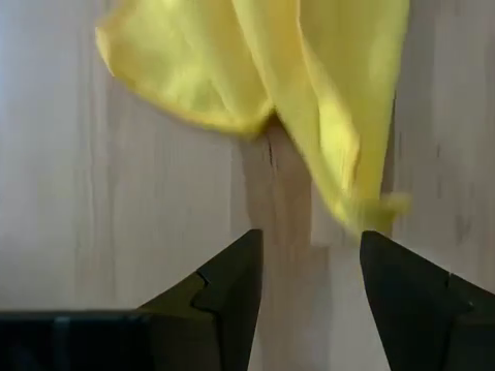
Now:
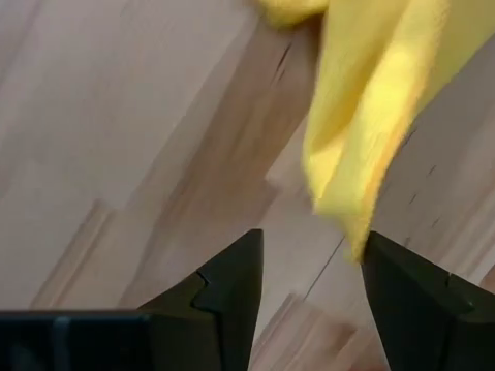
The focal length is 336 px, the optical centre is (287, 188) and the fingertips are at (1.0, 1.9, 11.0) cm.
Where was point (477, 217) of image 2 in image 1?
out of view
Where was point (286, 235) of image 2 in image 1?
[349, 277]
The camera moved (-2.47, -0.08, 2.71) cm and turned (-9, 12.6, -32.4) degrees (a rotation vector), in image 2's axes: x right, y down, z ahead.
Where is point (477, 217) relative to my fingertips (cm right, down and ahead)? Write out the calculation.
In image 1: out of view, so can't triangulate
Estimated depth ≈ 17.2 cm
Right of the camera = (x − centre x) × depth ÷ focal length = (477 − 287) × 17.2 ÷ 336 = 9.7 cm
Down from the camera = (y − centre y) × depth ÷ focal length = (217 − 188) × 17.2 ÷ 336 = 1.5 cm
Offset = (right, down, depth) − fingertips = (9.7, 1.5, 17.2) − (1.0, 1.9, 11.0) = (8.7, -0.4, 6.2) cm
Is that point where the fingertips would close? no
